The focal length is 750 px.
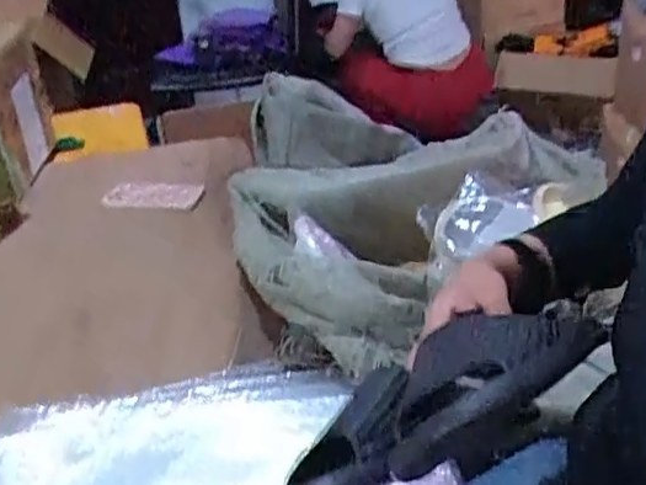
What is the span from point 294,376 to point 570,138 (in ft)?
6.082

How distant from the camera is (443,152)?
44.28 inches

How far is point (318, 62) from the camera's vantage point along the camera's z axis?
2811 mm

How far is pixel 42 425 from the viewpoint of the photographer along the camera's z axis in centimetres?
74.5

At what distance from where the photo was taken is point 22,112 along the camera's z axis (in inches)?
50.80

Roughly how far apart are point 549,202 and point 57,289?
2.241 ft

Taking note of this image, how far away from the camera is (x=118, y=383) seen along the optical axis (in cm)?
99.1

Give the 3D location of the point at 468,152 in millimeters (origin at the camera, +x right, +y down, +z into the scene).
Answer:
(223, -139, 1151)

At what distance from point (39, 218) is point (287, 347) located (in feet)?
1.645

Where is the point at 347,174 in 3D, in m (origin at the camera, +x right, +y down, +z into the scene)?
(0.035, -0.096, 1.059)

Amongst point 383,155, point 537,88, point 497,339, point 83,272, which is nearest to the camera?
point 497,339

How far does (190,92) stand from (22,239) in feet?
4.159

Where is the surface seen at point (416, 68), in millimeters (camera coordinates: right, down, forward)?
(305, -567, 2446)

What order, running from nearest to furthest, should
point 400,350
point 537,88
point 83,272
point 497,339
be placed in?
point 497,339 < point 400,350 < point 83,272 < point 537,88

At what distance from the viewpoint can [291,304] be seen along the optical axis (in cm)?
84.8

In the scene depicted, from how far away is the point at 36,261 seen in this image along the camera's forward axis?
41.38 inches

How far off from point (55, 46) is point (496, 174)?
1684 mm

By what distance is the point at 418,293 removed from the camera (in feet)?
2.662

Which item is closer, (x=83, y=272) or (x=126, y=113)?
(x=83, y=272)

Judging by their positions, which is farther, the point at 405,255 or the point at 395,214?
the point at 405,255

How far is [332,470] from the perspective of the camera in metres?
0.481

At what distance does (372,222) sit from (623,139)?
131.4 centimetres

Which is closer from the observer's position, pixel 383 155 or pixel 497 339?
pixel 497 339
